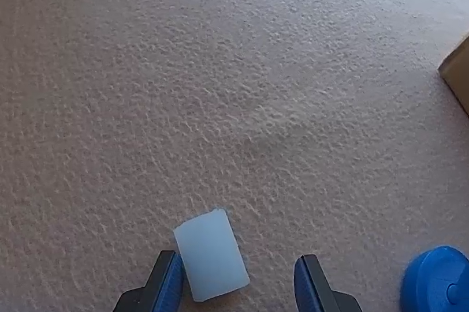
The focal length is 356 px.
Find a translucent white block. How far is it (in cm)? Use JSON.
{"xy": [212, 256], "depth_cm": 11.9}
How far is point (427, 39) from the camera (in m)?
0.256
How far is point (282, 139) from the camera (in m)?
0.165
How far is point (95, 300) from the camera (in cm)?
11.4
